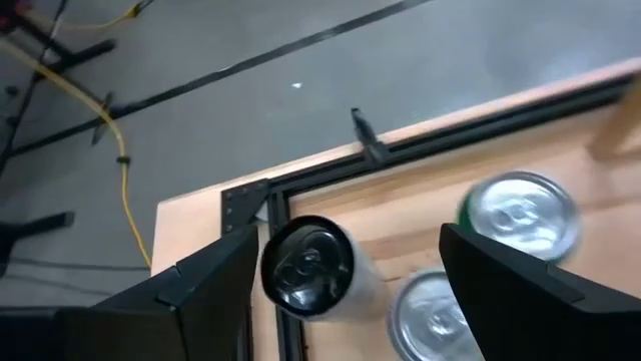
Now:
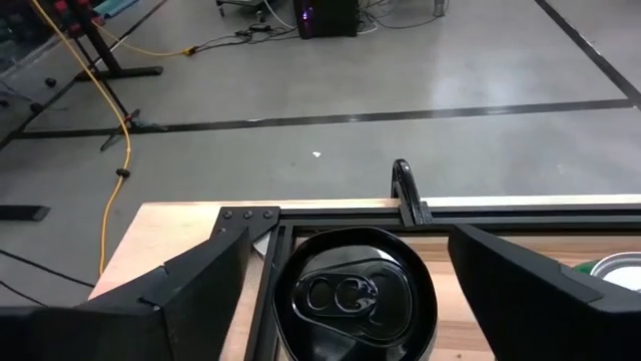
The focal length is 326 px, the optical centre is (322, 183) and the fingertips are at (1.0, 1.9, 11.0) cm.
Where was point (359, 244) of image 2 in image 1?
[306, 224]
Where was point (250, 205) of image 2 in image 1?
[243, 182]
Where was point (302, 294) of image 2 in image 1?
[279, 277]
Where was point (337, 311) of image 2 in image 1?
[302, 277]
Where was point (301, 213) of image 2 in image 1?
[285, 178]
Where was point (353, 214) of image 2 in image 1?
[326, 167]
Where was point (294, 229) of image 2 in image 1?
[284, 193]
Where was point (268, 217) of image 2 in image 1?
[260, 189]
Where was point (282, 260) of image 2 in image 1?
[280, 222]
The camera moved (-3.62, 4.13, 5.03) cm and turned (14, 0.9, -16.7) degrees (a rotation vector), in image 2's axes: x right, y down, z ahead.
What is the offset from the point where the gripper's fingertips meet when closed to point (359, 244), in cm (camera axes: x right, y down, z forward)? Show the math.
In image 1: (306, 224)
Lens distortion: small
Without the rotation = (306, 224) rotated by (-14, -0.9, 16.7) degrees = (276, 300)
Disparity in x = 276 - 359 = -83 px
Pixels from centre = 276 - 322 = -46 px
Depth = (focal length · move right - pixels from centre · move ahead) / disparity = (326 · (-3.62) - (-46) · 5.03) / (-83) = (-1180.12 - (-231.38)) / (-83) = -948.74 / (-83) = 11.4 cm
Right of the camera = (x - centre x) · depth / focal length = (359 - 322) · 11.4 / 326 = 1.3 cm
Down from the camera = (y - centre y) · depth / focal length = (244 - 183) · 11.4 / 326 = 2.1 cm
From the fingertips = (right, down, depth) - fingertips = (1.3, 2.1, 11.4) - (1.0, 1.9, 11.0) = (0.3, 0.2, 0.4) cm
Between the fingers? yes
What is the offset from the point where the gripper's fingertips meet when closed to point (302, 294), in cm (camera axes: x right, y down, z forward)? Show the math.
In image 1: (279, 277)
Lens distortion: small
Without the rotation = (279, 277) rotated by (-14, -0.9, 16.7) degrees = (229, 351)
Disparity in x = 229 - 302 = -73 px
Pixels from centre = 229 - 322 = -93 px
Depth = (focal length · move right - pixels from centre · move ahead) / disparity = (326 · (-3.62) - (-93) · 5.03) / (-73) = (-1180.12 - (-467.79)) / (-73) = -712.33 / (-73) = 9.8 cm
Right of the camera = (x - centre x) · depth / focal length = (302 - 322) · 9.8 / 326 = -0.6 cm
Down from the camera = (y - centre y) · depth / focal length = (294 - 183) · 9.8 / 326 = 3.3 cm
From the fingertips = (right, down, depth) - fingertips = (-0.6, 3.3, 9.8) - (1.0, 1.9, 11.0) = (-1.6, 1.4, -1.2) cm
Between the fingers? yes
